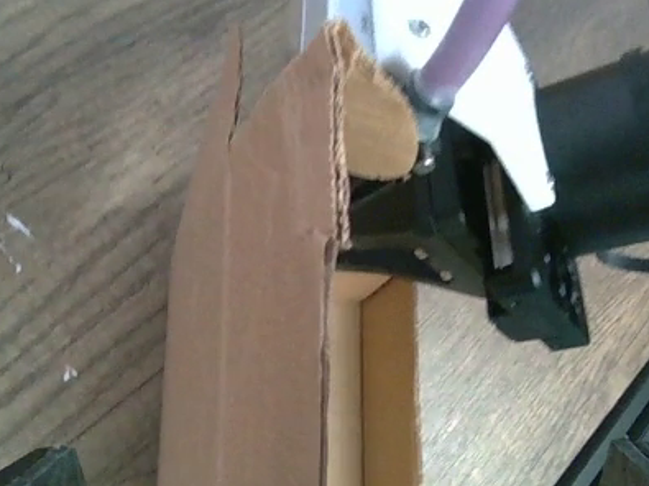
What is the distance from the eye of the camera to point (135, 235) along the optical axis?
0.28 metres

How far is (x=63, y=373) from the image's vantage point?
25.8 cm

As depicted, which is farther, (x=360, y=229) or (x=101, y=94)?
(x=101, y=94)

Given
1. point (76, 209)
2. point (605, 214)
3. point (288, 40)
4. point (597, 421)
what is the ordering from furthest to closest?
point (597, 421), point (288, 40), point (76, 209), point (605, 214)

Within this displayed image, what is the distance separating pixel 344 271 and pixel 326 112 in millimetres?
146

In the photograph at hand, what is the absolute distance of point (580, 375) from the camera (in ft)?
1.15

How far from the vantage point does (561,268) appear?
19.3 centimetres

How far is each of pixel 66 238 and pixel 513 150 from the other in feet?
0.62

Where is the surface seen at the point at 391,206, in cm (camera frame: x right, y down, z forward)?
(2.1, -1.1, 20.1)

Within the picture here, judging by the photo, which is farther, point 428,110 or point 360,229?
point 360,229

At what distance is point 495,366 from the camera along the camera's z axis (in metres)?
0.33

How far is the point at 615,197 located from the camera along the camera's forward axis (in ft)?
0.59

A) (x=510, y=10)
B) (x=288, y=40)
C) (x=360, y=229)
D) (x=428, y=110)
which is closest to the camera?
(x=510, y=10)

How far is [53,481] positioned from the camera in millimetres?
86

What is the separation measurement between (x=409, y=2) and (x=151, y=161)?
0.17 metres

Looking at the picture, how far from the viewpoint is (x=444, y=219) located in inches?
7.33

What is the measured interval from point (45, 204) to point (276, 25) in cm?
14.2

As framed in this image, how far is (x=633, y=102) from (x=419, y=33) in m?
0.07

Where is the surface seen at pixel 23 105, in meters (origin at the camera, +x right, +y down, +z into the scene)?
(-0.126, -0.058, 0.273)

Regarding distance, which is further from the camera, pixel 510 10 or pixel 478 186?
pixel 478 186

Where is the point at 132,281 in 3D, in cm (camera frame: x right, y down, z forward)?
(-8.1, 1.6, 27.5)

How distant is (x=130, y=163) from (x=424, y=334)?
0.528ft

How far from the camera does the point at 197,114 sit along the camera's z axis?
11.81 inches
